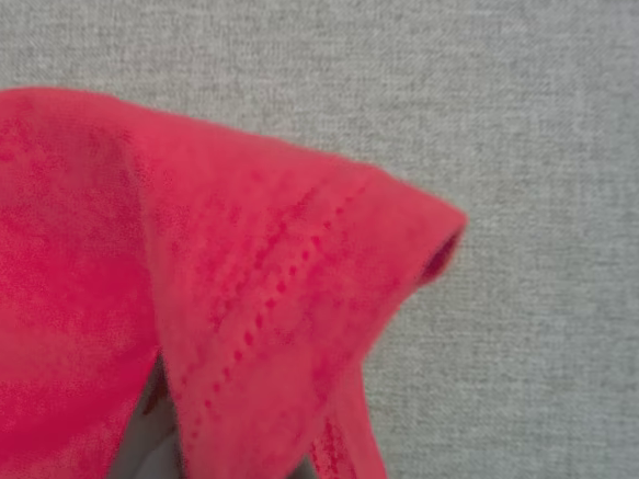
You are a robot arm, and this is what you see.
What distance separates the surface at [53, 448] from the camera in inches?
4.7
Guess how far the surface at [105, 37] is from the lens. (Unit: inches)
5.4
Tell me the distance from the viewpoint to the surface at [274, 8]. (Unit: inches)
5.6
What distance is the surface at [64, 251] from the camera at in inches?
5.0
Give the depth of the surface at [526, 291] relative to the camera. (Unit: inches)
5.6
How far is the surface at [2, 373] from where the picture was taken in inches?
4.8
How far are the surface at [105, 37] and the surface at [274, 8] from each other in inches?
1.8
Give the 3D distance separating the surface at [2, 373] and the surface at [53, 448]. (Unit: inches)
0.9
